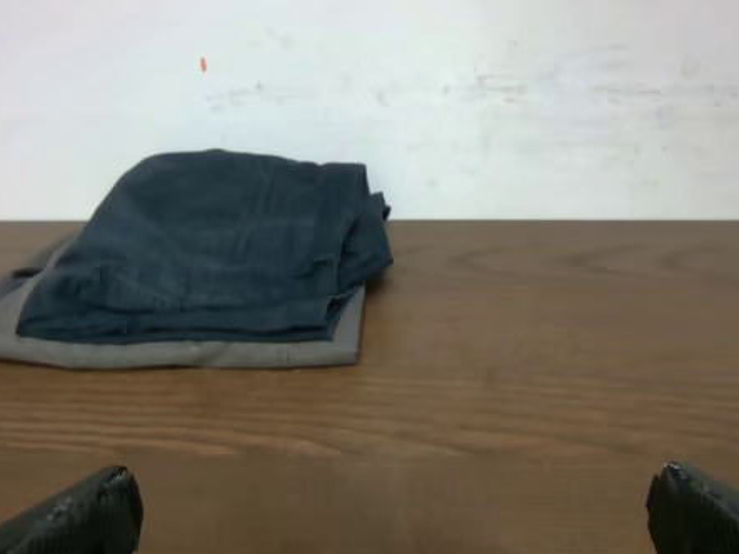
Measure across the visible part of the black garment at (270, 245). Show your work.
Physical size ≈ 24.5 cm
Endpoints: (71, 248), (388, 244)
Size in pixels = sqrt((388 - 71)^2 + (248 - 244)^2) = 317 px
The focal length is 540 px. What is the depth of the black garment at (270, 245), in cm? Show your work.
Distance from the camera = focal length * physical size / size in pixels = 540 * 24.5 / 317 = 41.7 cm
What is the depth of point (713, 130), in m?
0.562
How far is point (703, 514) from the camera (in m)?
0.080
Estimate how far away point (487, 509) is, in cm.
28.7
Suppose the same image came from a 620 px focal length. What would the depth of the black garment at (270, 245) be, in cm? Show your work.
Distance from the camera = focal length * physical size / size in pixels = 620 * 24.5 / 317 = 47.9 cm
